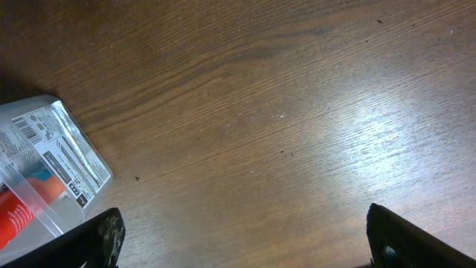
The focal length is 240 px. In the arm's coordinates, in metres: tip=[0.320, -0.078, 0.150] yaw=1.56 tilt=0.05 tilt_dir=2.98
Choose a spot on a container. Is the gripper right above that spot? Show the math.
Container: pixel (55, 170)
Going straight down, the gripper lands at: (235, 109)
Offset right in the picture ≈ -0.146 m
Offset up in the picture ≈ -0.033 m
Picture right, in the arm's axes = (cos(yaw), sin(yaw)) = (cos(1.56), sin(1.56)) = (0.011, 1.000)
Picture up, in the arm's axes = (-sin(yaw), cos(yaw)) = (-1.000, 0.011)
Move = offset right × picture right + offset up × picture up = -0.146 × (0.011, 1.000) + (-0.033) × (-1.000, 0.011) = (0.031, -0.146) m
Target = tip + move = (0.320, -0.078) + (0.031, -0.146) = (0.351, -0.224) m
Length of the move = √(0.031² + (-0.146)²) = 0.149 m
Lined up (within 0.02 m)? 0.149 ≥ 0.02, so no
